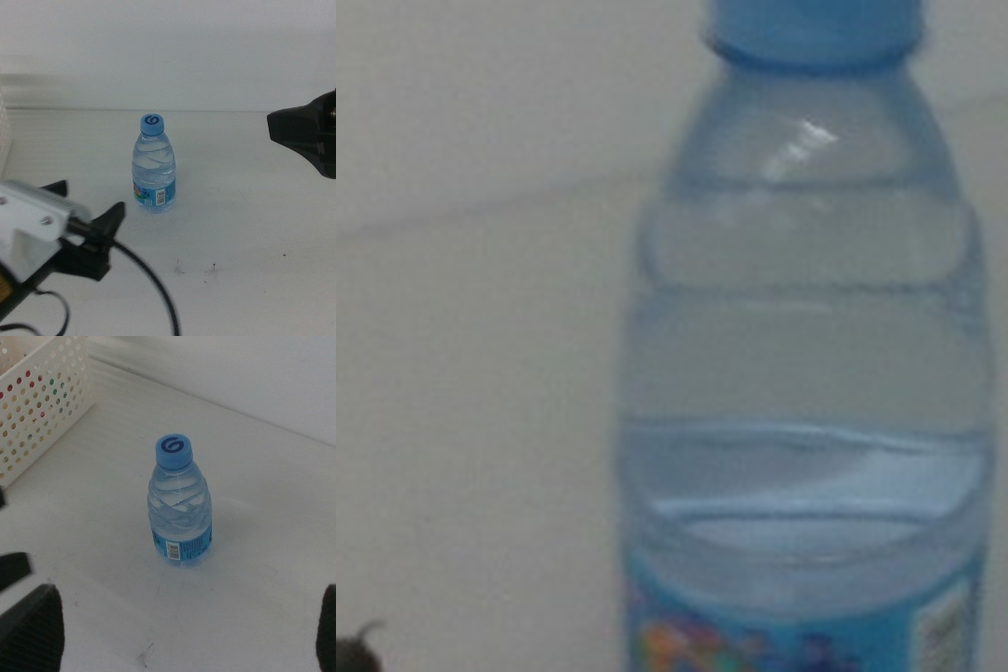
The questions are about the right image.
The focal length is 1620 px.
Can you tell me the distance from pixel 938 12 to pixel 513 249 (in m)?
0.17

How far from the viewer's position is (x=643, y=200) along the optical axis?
0.51 metres

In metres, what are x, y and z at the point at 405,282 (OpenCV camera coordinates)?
(-0.075, -0.015, 0.472)

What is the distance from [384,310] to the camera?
1.508 ft

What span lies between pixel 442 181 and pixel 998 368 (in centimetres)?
18.9

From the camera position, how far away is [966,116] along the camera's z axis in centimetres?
54.2

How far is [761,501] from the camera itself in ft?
0.81

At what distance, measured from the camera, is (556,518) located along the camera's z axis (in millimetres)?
380

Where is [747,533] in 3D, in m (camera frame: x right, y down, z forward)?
(0.012, 0.030, 0.250)

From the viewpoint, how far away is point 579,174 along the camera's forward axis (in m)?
0.52

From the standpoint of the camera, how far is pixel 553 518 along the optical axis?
0.38 meters

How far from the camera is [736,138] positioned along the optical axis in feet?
0.74

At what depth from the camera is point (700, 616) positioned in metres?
0.26

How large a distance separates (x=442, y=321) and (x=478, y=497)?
80 millimetres

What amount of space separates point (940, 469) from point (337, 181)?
11.54 inches

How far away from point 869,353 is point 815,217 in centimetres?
2.4

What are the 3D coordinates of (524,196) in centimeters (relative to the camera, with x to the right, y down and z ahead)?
(-4.5, -4.4, 51.4)
